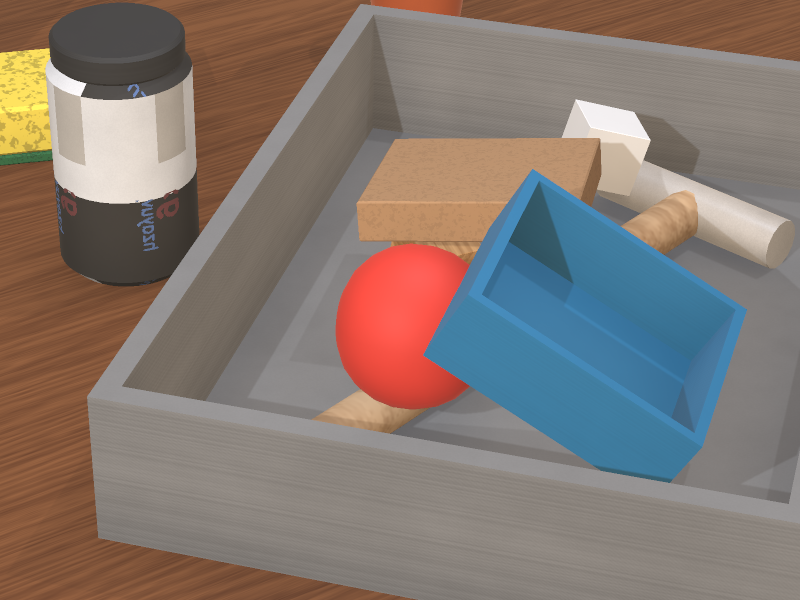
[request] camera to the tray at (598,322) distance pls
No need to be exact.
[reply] about 97 cm
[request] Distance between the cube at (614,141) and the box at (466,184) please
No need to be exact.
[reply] about 12 cm
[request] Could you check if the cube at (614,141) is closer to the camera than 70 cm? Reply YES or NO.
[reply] NO
